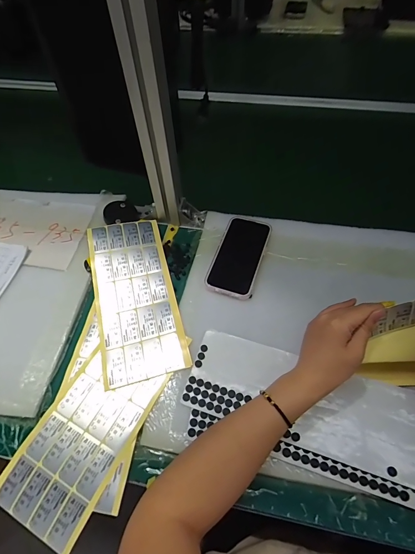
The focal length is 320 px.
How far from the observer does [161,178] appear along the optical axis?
49.8 cm

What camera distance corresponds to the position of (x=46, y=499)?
0.37 meters

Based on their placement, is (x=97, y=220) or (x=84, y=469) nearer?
(x=84, y=469)

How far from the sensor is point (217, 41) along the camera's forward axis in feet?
3.63

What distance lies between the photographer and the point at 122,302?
0.49 metres

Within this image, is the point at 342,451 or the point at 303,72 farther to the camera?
the point at 303,72

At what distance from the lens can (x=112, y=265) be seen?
20.63 inches

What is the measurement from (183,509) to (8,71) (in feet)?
4.54

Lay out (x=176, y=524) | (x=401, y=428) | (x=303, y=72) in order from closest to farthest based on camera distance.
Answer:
(x=176, y=524) → (x=401, y=428) → (x=303, y=72)

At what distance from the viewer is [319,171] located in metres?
0.50

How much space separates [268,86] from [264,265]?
106.1 centimetres

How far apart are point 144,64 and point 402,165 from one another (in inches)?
13.97

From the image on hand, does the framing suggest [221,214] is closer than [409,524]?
No

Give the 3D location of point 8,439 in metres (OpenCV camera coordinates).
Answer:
(-0.250, 0.205, 0.399)

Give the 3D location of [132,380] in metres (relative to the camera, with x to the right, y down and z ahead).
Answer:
(-0.102, 0.140, 0.430)

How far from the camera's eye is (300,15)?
3.573 feet

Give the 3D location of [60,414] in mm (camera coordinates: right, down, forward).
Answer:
(-191, 178, 411)

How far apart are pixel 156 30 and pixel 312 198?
31.8 cm

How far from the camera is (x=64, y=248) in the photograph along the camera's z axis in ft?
1.80

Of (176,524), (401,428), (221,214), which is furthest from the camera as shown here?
(221,214)

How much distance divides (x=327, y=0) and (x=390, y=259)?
42.52 inches

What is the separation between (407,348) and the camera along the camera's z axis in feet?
1.42

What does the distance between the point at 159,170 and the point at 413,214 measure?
14.67 inches
